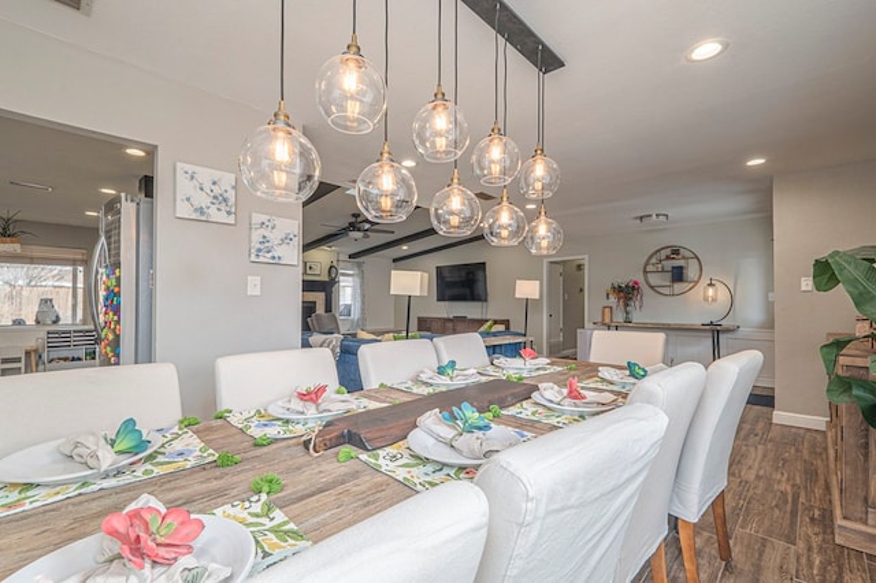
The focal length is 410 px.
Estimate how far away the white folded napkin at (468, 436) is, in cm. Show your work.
Endpoints: (415, 429), (522, 439)
Physical span ≈ 28.8 cm
Span in pixels = √((522 − 415)² + (439 − 429)²) = 107 px
Distance = focal length × physical span / span in pixels = 410 × 28.8 / 107 = 110.4 cm
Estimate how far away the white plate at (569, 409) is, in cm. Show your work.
Endpoints: (531, 396), (614, 408)
Physical span ≈ 29.7 cm
Span in pixels = √((614 − 531)² + (408 − 396)²) = 84 px
Distance = focal length × physical span / span in pixels = 410 × 29.7 / 84 = 145.0 cm
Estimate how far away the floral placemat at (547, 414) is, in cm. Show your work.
Endpoints: (503, 410), (586, 417)
Physical span ≈ 29.3 cm
Span in pixels = √((586 − 503)² + (417 − 410)²) = 83 px
Distance = focal length × physical span / span in pixels = 410 × 29.3 / 83 = 144.7 cm
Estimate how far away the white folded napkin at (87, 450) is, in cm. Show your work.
Endpoints: (64, 439), (114, 462)
Physical span ≈ 12.9 cm
Span in pixels = √((114 − 64)² + (462 − 439)²) = 55 px
Distance = focal length × physical span / span in pixels = 410 × 12.9 / 55 = 96.2 cm
